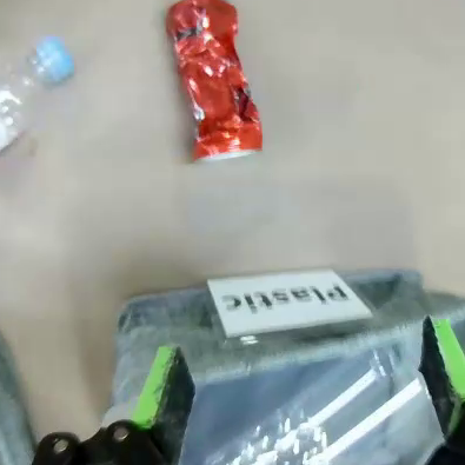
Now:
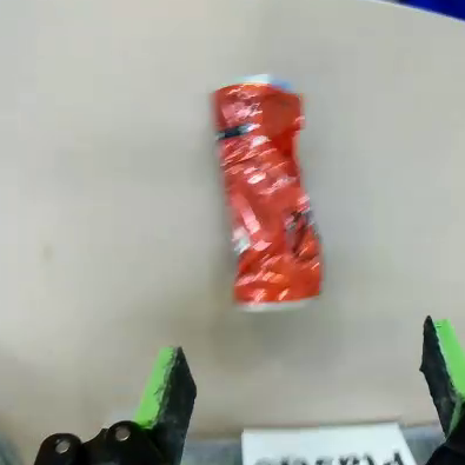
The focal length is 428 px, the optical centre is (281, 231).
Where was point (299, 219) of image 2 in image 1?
[243, 93]
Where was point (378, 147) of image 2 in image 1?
[295, 49]
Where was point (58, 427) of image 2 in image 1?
[47, 303]
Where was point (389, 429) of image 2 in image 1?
[327, 273]
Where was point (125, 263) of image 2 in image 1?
[103, 144]
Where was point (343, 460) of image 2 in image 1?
[294, 292]
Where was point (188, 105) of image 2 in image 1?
[150, 21]
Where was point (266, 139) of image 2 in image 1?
[214, 37]
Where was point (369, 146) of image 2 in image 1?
[288, 48]
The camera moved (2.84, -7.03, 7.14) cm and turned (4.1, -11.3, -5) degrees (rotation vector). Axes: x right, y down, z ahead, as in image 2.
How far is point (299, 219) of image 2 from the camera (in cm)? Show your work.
Match in image 1: (243, 93)
Lens distortion: too large to triangulate
Estimated depth ≈ 22.4 cm
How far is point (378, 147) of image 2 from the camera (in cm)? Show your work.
Match in image 1: (295, 49)
Lens distortion: too large to triangulate
Estimated depth ≈ 26.9 cm
